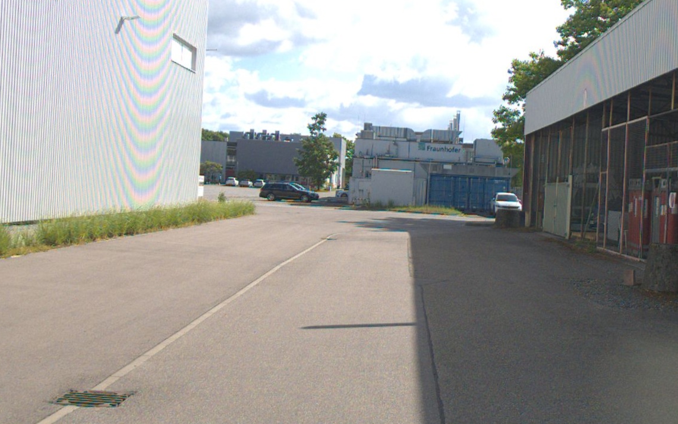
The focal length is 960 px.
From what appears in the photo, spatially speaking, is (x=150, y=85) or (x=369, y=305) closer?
(x=369, y=305)

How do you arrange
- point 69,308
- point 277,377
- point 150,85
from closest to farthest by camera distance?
point 277,377 → point 69,308 → point 150,85

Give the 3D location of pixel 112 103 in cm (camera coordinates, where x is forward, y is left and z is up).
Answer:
(3014, 695, 321)

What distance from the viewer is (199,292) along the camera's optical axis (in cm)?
1403

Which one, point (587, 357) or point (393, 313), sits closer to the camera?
point (587, 357)

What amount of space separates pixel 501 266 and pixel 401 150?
189 ft

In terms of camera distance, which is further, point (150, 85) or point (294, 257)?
point (150, 85)

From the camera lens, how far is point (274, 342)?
387 inches

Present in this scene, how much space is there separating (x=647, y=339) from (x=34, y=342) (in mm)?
6241

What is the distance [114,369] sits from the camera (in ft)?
27.8

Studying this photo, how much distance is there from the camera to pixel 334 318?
1158 cm

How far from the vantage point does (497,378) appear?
7982 millimetres

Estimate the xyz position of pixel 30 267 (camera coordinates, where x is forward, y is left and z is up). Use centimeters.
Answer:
(1547, 482, -83)

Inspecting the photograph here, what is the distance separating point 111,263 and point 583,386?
11.3m

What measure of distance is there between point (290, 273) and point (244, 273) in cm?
90

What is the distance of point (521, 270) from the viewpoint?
62.1 ft

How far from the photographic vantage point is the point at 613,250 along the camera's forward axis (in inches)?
969

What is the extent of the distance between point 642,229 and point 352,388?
15.7 metres

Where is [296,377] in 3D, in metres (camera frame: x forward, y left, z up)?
(8.10, 0.35, -1.31)

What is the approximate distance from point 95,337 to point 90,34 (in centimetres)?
1929

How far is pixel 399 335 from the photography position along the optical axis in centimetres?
1029

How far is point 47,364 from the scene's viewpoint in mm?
8453

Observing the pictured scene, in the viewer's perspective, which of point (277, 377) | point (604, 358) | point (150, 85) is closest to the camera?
point (277, 377)
